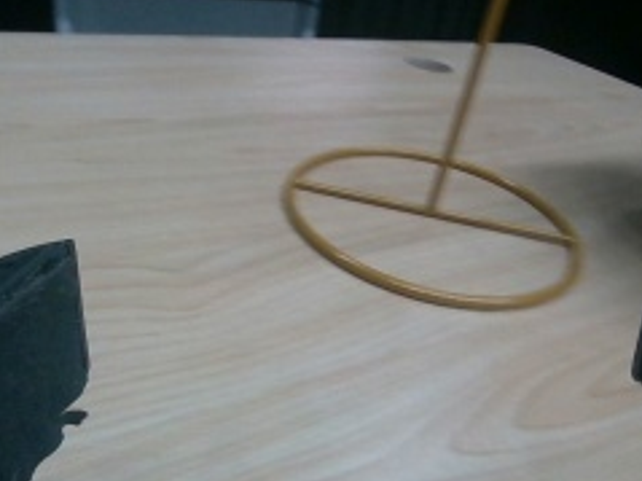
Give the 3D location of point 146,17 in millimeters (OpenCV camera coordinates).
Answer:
(-512, -652, 1698)

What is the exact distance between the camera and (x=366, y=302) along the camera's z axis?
247mm

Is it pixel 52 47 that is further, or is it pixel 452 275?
pixel 52 47

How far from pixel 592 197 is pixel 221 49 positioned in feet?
1.132

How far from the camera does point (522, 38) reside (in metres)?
1.629

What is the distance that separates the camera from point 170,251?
255mm

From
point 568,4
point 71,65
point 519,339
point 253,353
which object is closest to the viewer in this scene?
point 253,353

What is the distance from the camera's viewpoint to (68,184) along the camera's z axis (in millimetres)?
290

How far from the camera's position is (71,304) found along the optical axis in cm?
8.4

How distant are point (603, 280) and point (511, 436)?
131 millimetres

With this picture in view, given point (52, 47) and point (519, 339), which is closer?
point (519, 339)

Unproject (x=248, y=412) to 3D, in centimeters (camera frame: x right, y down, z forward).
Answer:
(-2.4, 5.5, 18.7)

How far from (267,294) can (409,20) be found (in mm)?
2630

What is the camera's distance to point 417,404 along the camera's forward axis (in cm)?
20.2

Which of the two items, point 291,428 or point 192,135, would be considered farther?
point 192,135

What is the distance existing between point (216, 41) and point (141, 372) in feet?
1.435

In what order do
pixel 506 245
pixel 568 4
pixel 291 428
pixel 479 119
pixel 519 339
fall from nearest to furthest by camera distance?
pixel 291 428
pixel 519 339
pixel 506 245
pixel 479 119
pixel 568 4

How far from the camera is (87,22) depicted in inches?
64.12

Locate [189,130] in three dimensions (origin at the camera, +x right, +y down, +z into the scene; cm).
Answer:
(-8.4, -7.0, 36.9)

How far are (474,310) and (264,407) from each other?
109 mm

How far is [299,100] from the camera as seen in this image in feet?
1.471

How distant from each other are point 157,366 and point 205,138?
0.198 m

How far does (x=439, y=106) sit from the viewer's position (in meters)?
0.495
